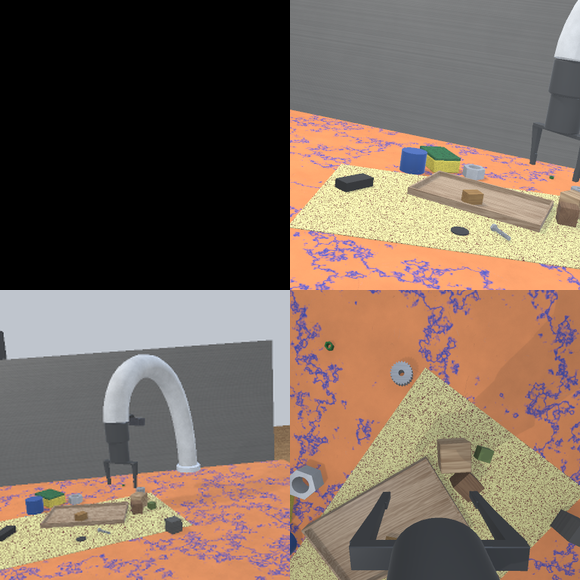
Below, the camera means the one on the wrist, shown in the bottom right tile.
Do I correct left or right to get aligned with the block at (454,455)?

Right.

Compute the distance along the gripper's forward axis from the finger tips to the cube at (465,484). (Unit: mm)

37 mm.

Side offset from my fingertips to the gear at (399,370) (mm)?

Left by 36 mm.

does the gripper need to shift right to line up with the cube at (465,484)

Yes.

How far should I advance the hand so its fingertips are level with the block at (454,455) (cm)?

2.9 cm.

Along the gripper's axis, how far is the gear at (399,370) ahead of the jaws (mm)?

55 mm.

